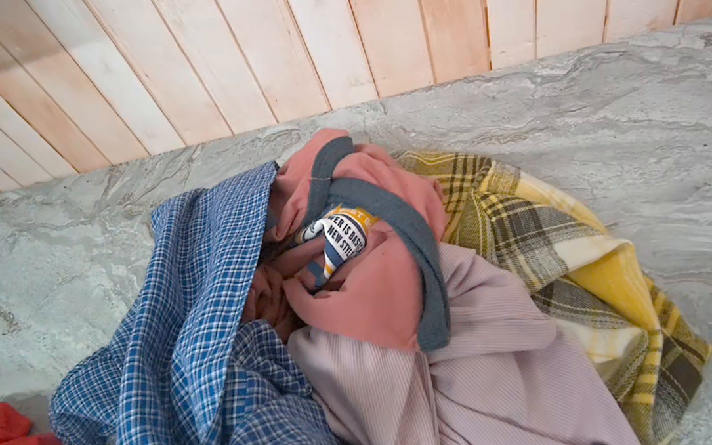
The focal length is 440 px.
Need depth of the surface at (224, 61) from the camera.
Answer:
Approx. 533 mm.
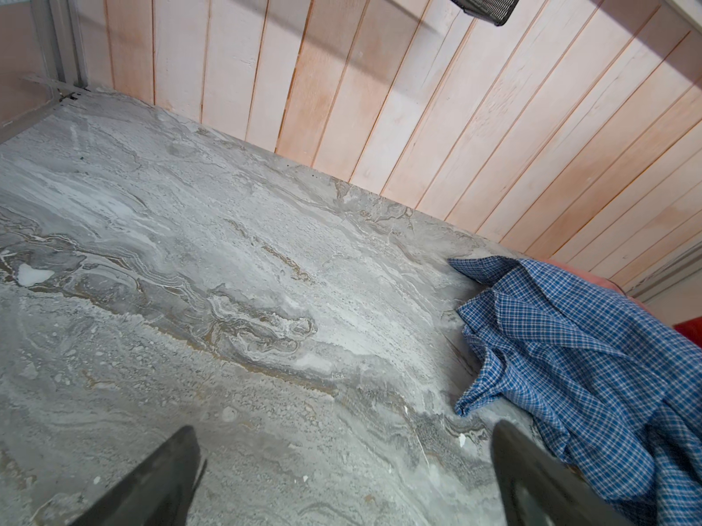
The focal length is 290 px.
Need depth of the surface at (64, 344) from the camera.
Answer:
Approx. 199 mm.
